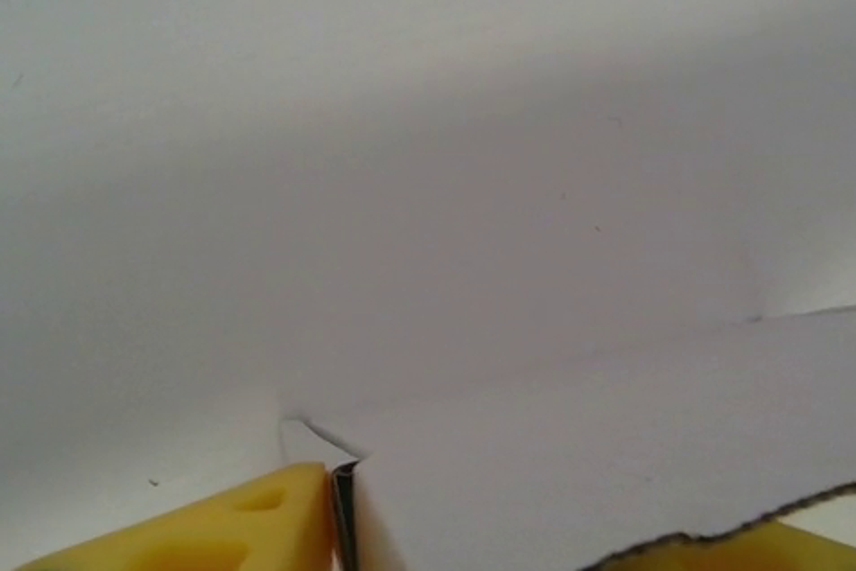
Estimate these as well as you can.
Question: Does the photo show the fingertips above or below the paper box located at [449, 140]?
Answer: below

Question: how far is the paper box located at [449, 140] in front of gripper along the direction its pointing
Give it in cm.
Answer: 12.8 centimetres

